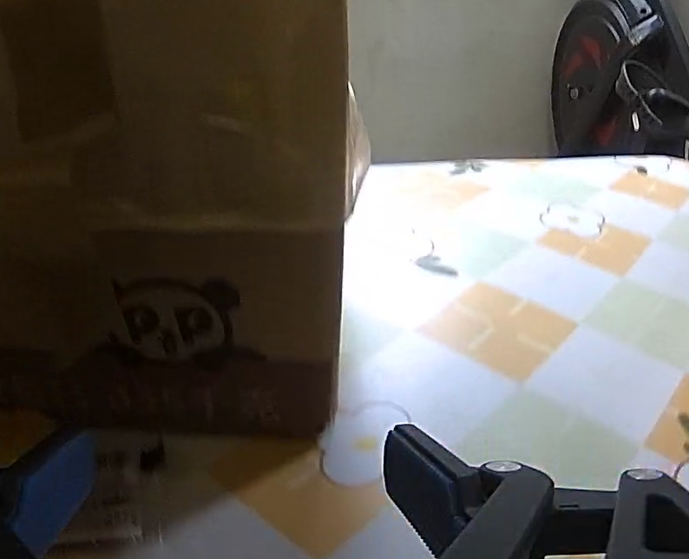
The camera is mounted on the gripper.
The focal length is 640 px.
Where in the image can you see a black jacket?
No black jacket in view.
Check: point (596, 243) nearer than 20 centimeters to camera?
No.
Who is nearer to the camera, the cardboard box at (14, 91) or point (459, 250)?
The cardboard box at (14, 91).
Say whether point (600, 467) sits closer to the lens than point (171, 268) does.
No.
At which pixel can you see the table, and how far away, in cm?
(629, 308), 29 centimeters
